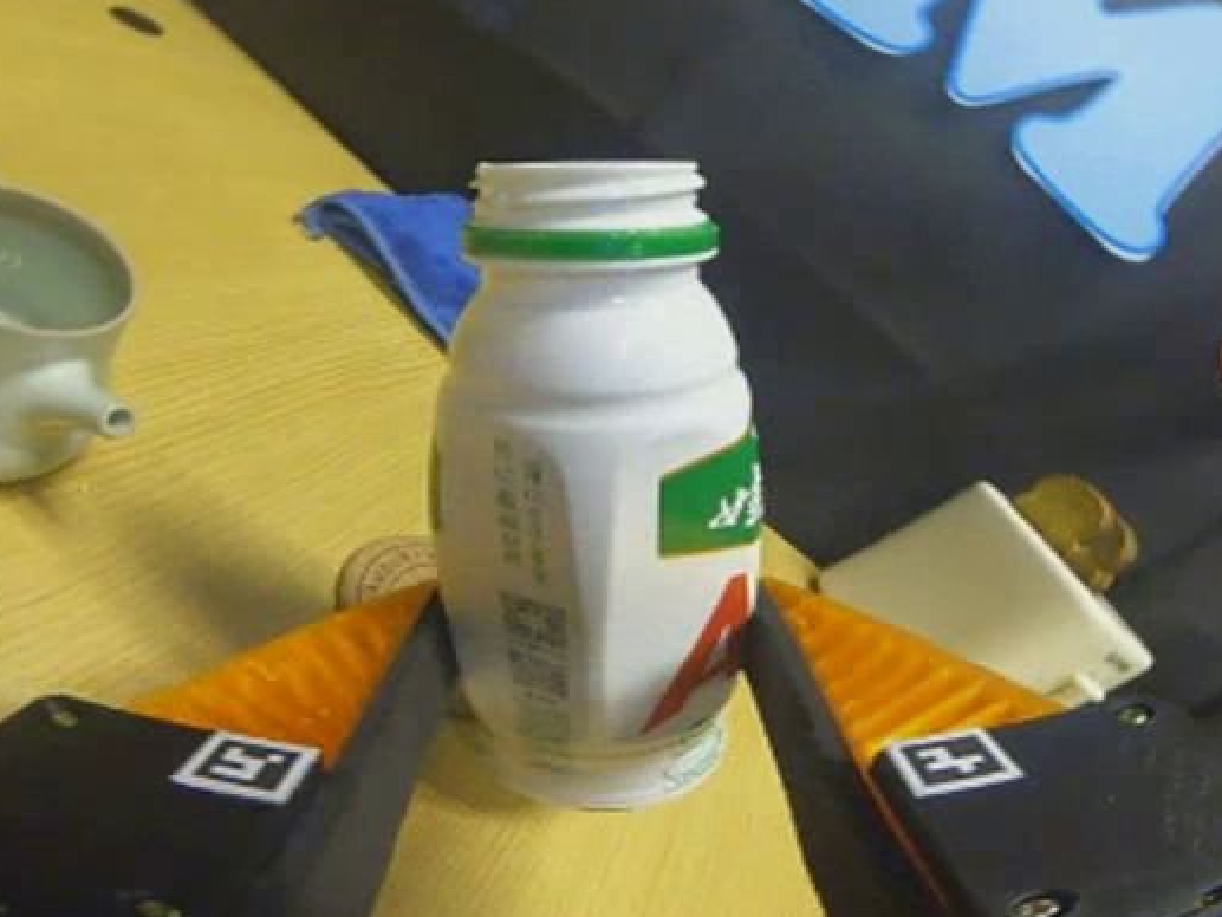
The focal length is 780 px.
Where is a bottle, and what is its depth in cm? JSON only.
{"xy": [594, 428], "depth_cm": 10.5}
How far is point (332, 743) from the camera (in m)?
0.088
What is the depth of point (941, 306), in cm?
48.5
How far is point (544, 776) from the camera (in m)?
0.133
